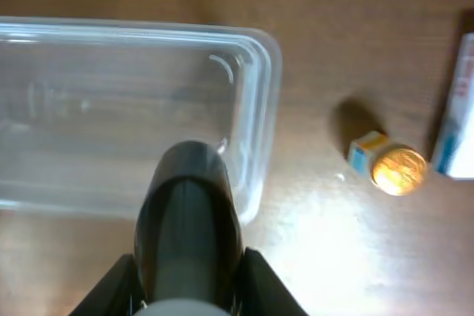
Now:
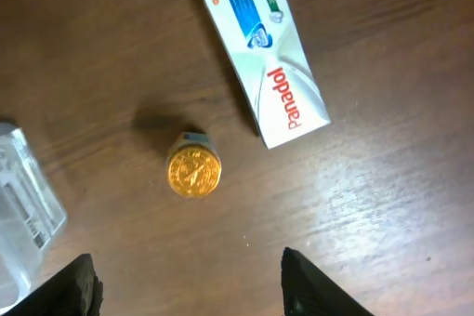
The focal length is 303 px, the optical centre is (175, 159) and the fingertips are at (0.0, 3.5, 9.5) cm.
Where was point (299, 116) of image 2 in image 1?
out of view
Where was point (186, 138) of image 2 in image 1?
[392, 139]
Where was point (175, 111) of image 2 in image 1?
[377, 111]
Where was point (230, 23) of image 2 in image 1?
out of view
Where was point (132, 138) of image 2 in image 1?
[329, 117]
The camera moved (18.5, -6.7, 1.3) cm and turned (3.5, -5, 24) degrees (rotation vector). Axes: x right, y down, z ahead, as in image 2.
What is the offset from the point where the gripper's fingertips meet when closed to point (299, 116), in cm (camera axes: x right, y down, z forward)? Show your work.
Match in image 1: out of view, so can't triangulate
Estimated depth ~ 22.7 cm
Right of the camera = (x - centre x) * depth / focal length = (299 - 175) * 22.7 / 303 = 9.3 cm
Down from the camera = (y - centre y) * depth / focal length = (116 - 159) * 22.7 / 303 = -3.2 cm
From the fingertips = (right, down, depth) - fingertips = (9.3, -3.2, 22.7) - (0.0, 3.5, 9.5) = (9.3, -6.7, 13.2) cm
If I closed now, would that point be between the fingertips? no
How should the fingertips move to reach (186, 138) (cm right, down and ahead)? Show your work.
Match in image 1: (392, 139)
Lens distortion: small
Corrected for the turn = (392, 139) rotated by (-3.5, 5, -24) degrees = (406, 59)
Parallax in x = 406 - 186 = 220 px
Pixels from centre = 406 - 175 = 231 px
Depth = (focal length * move right - pixels from centre * move ahead) / parallax = (303 * 18.5 - 231 * 1.3) / 220 = (5605.5 - 300.3) / 220 = 5305.2 / 220 = 24.1 cm
Right of the camera = (x - centre x) * depth / focal length = (186 - 175) * 24.1 / 303 = 0.9 cm
Down from the camera = (y - centre y) * depth / focal length = (138 - 159) * 24.1 / 303 = -1.7 cm
From the fingertips = (right, down, depth) - fingertips = (0.9, -1.7, 24.1) - (0.0, 3.5, 9.5) = (0.9, -5.2, 14.6) cm
If I closed now, would that point be between the fingertips? no
